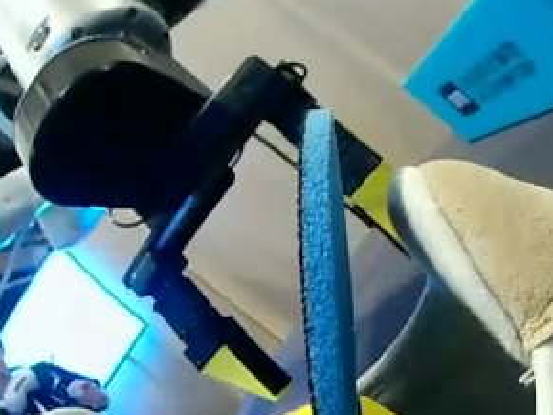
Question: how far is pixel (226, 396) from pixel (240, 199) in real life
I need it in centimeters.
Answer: 103.1cm

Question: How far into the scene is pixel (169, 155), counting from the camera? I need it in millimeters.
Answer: 178mm

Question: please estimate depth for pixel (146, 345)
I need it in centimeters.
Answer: 189.9cm

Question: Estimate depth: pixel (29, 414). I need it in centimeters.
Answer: 120.2cm

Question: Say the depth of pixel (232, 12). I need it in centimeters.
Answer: 172.9cm

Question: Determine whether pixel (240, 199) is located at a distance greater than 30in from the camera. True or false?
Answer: True

